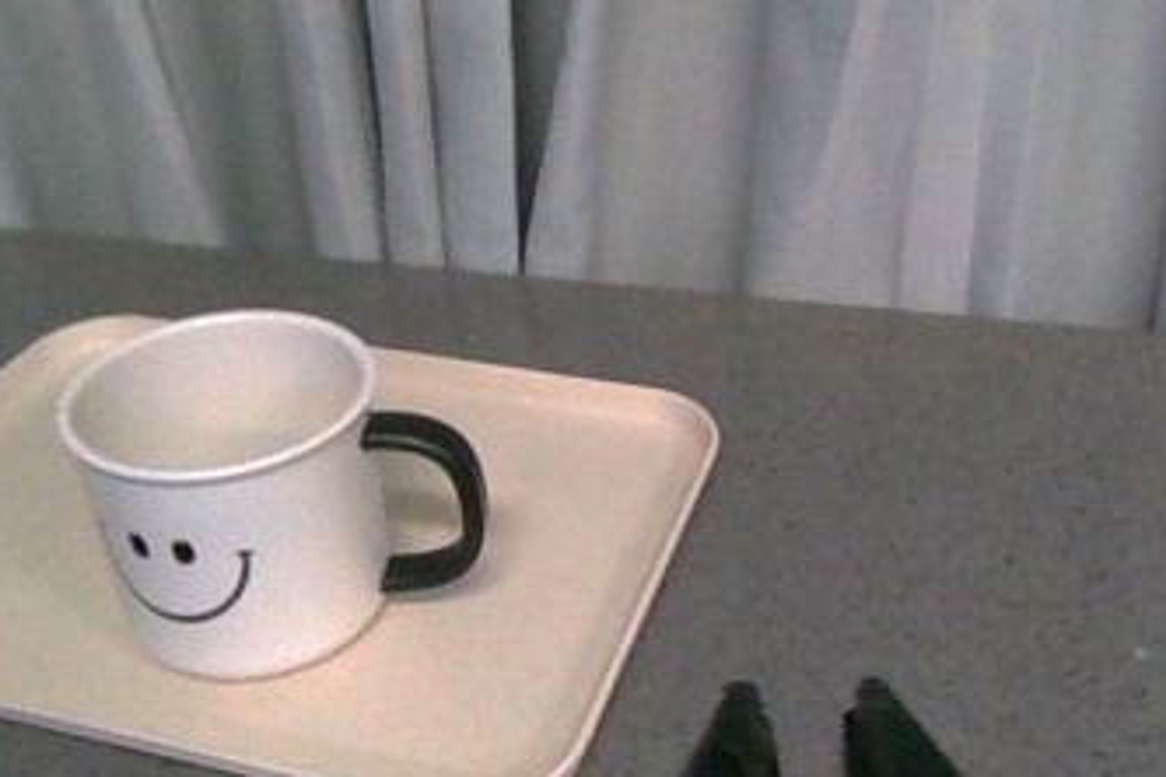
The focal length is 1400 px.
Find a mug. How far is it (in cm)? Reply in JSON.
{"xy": [222, 435], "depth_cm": 46.5}
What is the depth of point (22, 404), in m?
0.599
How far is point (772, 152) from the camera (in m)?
0.629
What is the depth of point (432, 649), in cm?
46.0
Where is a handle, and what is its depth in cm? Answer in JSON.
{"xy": [393, 428], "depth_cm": 42.9}
